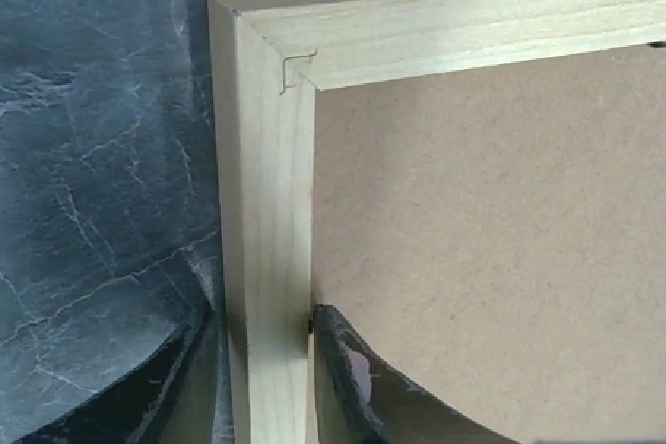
With 1 cm more along my pointing direction, would I still be short of the brown board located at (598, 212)? Return a boolean.
Answer:
True
hmm, the brown board... left of my hand or right?
Answer:
Hmm, right.
